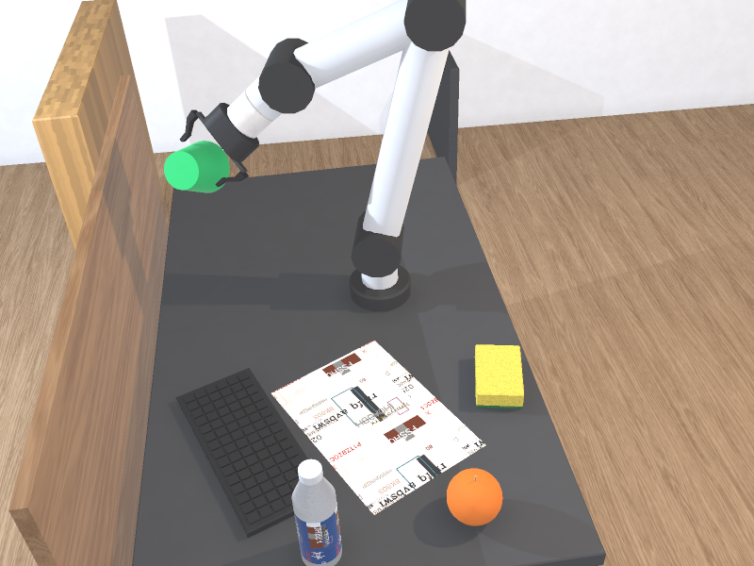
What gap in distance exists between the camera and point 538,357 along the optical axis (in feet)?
7.71

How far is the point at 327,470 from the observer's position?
1.22 meters

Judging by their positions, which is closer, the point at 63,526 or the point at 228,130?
the point at 63,526

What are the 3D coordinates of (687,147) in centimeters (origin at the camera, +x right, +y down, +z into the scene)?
(123.9, -54.0, 324.2)

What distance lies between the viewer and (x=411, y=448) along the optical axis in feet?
4.08

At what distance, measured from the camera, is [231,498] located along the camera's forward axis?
1167 mm

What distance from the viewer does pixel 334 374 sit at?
1.37 m

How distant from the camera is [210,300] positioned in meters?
1.54

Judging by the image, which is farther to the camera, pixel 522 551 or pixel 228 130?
pixel 228 130

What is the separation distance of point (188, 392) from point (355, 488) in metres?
0.34

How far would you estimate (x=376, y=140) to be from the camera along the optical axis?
3388mm

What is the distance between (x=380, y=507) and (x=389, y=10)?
0.72 m

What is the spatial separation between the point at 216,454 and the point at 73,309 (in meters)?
0.30

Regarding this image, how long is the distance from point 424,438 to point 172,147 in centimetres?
243.9

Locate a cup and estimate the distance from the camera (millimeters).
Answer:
(197, 167), 1344 millimeters

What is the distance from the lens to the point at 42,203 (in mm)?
3106

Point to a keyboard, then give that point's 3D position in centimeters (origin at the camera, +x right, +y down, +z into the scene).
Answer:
(246,448), at (-19.8, 25.1, 123.4)

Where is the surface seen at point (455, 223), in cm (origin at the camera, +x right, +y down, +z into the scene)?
(16.5, -12.6, 170.7)

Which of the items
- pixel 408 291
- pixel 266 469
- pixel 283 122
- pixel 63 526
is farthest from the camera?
pixel 283 122
